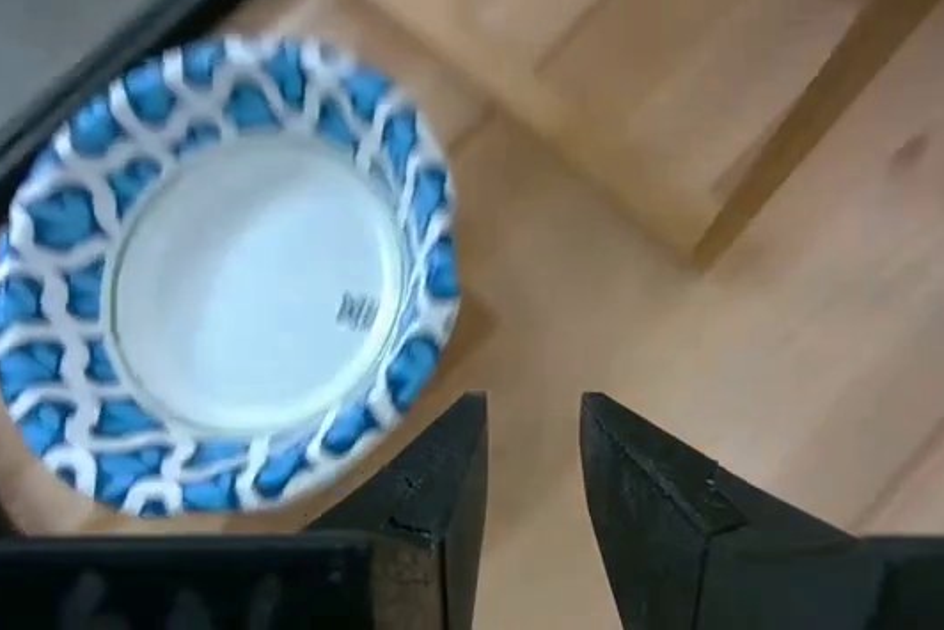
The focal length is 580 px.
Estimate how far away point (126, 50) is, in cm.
27.2
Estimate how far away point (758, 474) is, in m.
0.215
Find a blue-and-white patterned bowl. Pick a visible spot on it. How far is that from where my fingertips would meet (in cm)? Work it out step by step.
Where the fingertips would meet: at (535, 417), depth ≈ 11.0 cm
Blue-and-white patterned bowl: at (222, 299), depth ≈ 25.0 cm
Ahead = object depth - fingertip depth = 25.0 - 11.0 = 14.0 cm
Right of the fingertips ≈ -12.4 cm
Down from the fingertips ≈ -2.7 cm
Total distance = √(ahead² + right² + down²) = √(14.0² + (-12.4)² + (-2.7)²) = 18.9 cm
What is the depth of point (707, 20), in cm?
25.7
